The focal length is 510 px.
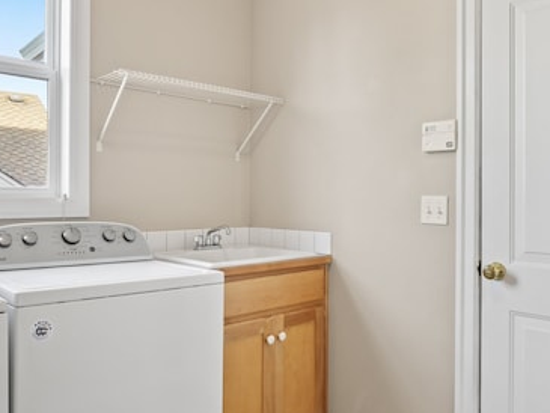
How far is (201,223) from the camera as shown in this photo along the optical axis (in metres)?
2.72

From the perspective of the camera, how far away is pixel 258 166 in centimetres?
288

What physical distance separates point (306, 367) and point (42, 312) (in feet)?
4.31

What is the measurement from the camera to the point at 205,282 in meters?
1.78

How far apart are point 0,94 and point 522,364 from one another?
232cm

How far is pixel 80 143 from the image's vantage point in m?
2.27

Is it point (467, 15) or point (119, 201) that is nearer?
point (467, 15)

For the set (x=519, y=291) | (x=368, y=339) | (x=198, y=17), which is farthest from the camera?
(x=198, y=17)

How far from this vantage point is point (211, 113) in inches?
109

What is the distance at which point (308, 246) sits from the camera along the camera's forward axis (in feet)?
8.43

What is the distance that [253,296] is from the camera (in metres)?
2.14

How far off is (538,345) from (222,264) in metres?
1.19

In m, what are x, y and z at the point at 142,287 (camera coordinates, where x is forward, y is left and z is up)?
(1.62, 0.42, -0.26)

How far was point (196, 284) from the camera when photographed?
68.9 inches

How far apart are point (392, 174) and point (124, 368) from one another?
1311 millimetres

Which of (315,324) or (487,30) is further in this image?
(315,324)

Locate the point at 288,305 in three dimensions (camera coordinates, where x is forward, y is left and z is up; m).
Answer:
(2.28, -0.06, -0.45)

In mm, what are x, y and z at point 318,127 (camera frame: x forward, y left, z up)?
(2520, -221, 396)

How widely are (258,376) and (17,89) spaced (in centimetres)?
161

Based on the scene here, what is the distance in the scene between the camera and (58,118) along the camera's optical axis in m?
2.29

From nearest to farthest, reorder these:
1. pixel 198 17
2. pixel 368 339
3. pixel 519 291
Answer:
pixel 519 291, pixel 368 339, pixel 198 17

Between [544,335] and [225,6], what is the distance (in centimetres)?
225

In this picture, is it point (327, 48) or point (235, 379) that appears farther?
point (327, 48)
